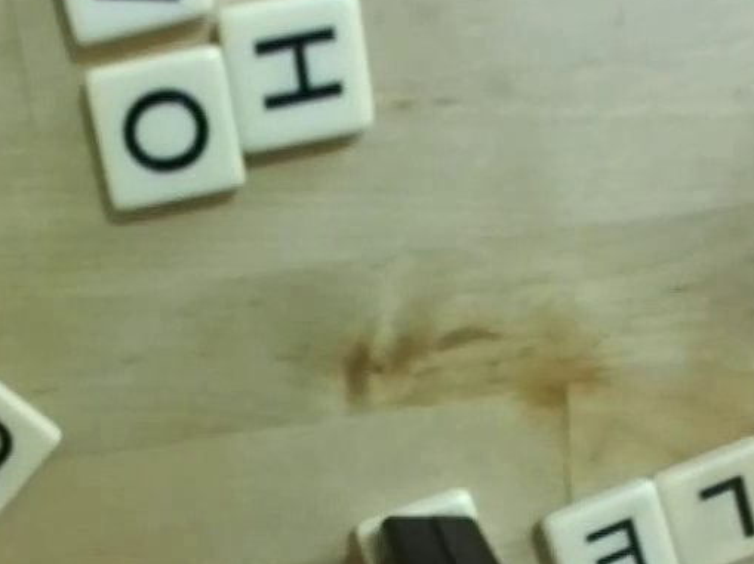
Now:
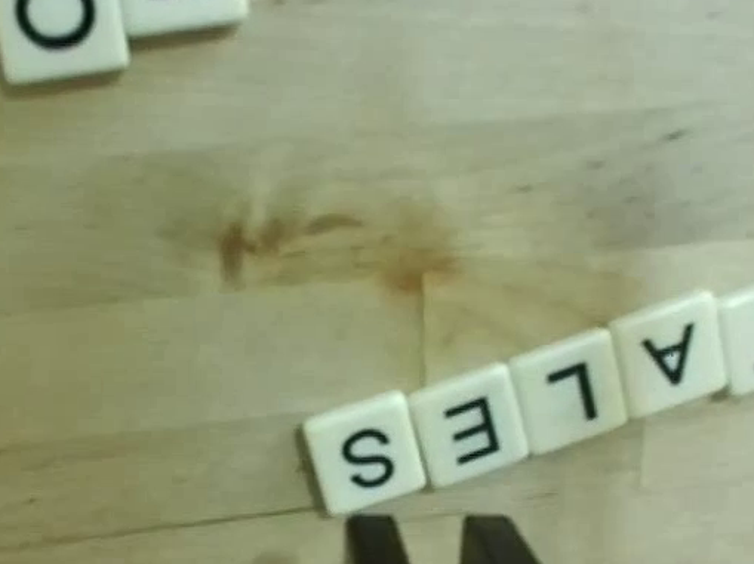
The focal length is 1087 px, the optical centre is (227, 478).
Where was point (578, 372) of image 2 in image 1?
[734, 486]
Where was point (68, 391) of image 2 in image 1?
[183, 530]
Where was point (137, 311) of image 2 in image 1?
[256, 442]
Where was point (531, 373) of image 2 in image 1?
[680, 490]
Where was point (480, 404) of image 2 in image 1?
[625, 526]
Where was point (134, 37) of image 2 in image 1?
[250, 153]
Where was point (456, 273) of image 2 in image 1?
[604, 383]
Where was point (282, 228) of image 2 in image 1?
[411, 345]
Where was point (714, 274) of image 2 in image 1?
out of view
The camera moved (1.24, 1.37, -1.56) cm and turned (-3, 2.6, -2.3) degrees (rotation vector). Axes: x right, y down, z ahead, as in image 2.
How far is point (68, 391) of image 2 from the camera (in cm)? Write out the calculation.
Same point in image 1: (183, 530)
Lens distortion: small
Without the rotation = (183, 530) rotated by (3, -2.6, 2.3) degrees = (133, 470)
Shift in y = 470 - 391 = 79 px
Pixels from centre = 470 - 478 = -8 px
Depth = (focal length * move down - pixels from centre * move ahead) / shift = (1087 * 1.37 - (-8) * (-1.56)) / 79 = (1489.19 - 12.48) / 79 = 1476.71 / 79 = 18.7 cm
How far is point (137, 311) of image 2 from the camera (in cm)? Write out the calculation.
Same point in image 1: (256, 442)
Lens distortion: small
Without the rotation = (256, 442) rotated by (3, -2.6, 2.3) degrees = (209, 385)
Shift in y = 385 - 311 = 74 px
Pixels from centre = 385 - 478 = -93 px
Depth = (focal length * move down - pixels from centre * move ahead) / shift = (1087 * 1.37 - (-93) * (-1.56)) / 74 = (1489.19 - 145.08) / 74 = 1344.11 / 74 = 18.2 cm
